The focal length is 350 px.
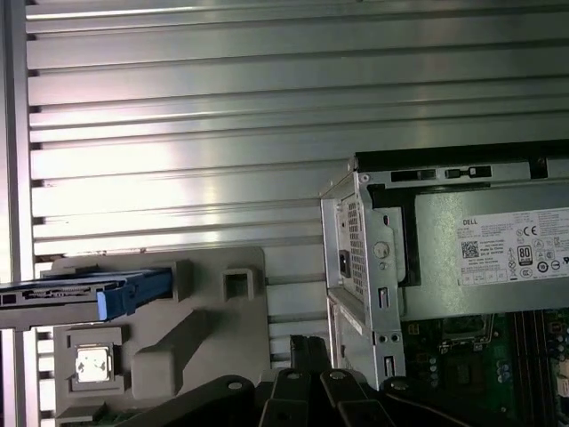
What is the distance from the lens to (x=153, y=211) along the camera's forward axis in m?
0.368

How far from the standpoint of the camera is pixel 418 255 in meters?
0.203

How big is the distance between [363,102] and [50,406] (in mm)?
453

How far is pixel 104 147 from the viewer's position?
36.9cm

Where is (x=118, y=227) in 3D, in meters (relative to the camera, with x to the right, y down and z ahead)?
(-0.173, 0.010, 0.366)

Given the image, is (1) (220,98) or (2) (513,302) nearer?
(2) (513,302)

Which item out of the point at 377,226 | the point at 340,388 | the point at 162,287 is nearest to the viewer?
the point at 340,388

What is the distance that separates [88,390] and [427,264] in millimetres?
336

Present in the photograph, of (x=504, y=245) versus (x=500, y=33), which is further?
(x=500, y=33)

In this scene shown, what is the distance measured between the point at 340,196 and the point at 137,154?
0.218 meters

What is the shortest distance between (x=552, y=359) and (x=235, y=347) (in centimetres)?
31.7

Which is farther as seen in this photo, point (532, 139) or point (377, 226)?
point (532, 139)

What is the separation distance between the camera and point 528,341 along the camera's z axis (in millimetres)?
347

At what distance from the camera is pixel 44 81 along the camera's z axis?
1.215ft

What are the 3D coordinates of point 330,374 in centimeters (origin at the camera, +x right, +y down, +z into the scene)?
(1.5, 5.1, 11.5)

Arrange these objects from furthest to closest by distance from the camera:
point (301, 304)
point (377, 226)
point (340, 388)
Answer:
point (301, 304)
point (377, 226)
point (340, 388)

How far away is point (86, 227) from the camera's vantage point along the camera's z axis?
1.198 ft

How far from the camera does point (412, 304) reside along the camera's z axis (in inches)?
8.29

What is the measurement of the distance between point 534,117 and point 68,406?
57.1 centimetres

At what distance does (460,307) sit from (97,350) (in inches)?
12.76

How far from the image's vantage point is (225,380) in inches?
4.17

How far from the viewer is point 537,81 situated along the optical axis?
383 mm

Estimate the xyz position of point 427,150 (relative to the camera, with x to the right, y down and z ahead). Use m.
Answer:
(0.084, -0.039, 0.205)
